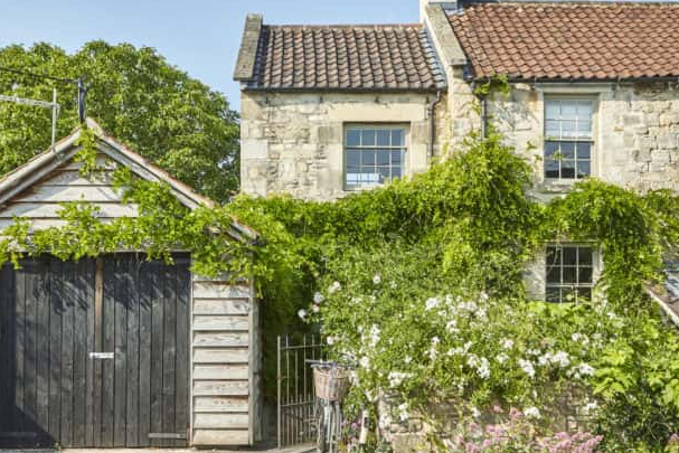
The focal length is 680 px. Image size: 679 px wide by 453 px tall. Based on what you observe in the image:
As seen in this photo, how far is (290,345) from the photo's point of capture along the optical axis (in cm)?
1060

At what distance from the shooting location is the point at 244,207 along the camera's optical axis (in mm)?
11514

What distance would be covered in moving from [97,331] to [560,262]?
7.84 m

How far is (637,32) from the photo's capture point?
13.6 meters

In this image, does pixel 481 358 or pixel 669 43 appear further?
pixel 669 43

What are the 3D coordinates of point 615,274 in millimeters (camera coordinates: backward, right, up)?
(-11462, 4704, -819)

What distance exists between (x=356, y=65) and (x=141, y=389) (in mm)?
7631

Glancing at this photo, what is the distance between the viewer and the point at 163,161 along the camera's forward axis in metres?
25.6

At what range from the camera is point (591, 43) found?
1323 cm

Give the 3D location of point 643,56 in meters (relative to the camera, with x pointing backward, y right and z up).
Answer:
(-12.68, 5.70, 3.19)

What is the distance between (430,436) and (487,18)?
9939mm

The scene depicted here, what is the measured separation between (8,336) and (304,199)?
5.49 meters

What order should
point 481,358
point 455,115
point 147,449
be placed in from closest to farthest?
1. point 481,358
2. point 147,449
3. point 455,115

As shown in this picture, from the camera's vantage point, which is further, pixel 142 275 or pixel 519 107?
pixel 519 107

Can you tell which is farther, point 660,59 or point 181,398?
point 660,59

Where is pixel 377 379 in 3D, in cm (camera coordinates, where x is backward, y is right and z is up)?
(-745, 42, -169)

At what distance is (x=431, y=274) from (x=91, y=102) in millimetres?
18398

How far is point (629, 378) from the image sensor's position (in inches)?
285

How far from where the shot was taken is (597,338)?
8.19 meters

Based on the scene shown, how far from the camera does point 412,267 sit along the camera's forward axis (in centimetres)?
1067

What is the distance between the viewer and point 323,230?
1165 cm

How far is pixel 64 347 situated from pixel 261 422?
284 centimetres

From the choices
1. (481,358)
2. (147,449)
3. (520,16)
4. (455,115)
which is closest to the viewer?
(481,358)
